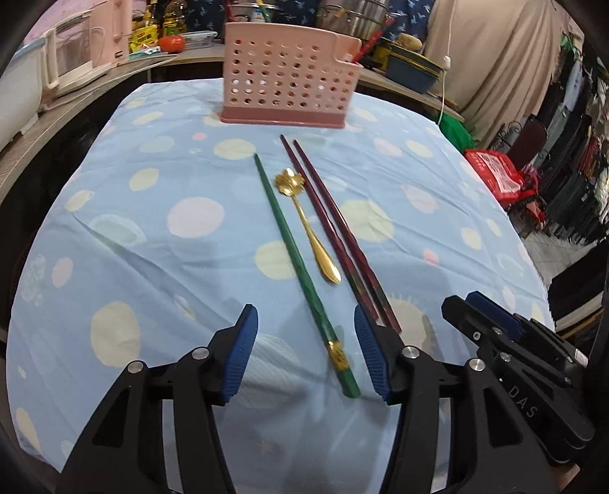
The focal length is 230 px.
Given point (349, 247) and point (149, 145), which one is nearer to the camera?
point (349, 247)

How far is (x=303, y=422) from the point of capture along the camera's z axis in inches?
4.24

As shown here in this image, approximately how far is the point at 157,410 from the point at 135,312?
0.092m

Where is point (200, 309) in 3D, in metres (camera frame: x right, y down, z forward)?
(-0.067, 0.040, 0.136)

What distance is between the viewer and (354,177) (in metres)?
0.246

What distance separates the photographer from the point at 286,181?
0.209m

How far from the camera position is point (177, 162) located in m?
0.212

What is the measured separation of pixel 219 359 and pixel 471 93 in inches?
60.51

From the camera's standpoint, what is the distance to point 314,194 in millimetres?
213

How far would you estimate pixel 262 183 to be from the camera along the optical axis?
0.702 feet

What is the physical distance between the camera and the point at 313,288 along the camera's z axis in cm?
15.8

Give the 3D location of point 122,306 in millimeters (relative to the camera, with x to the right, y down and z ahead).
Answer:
(-126, 41, 122)

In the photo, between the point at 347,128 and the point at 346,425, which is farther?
the point at 347,128

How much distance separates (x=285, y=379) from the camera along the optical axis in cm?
12.2

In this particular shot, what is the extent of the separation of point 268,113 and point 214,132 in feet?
0.259

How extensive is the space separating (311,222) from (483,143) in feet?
4.652

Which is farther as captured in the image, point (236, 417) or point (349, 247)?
point (349, 247)

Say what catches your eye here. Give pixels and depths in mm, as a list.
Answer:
- holder (289, 84): 249 mm
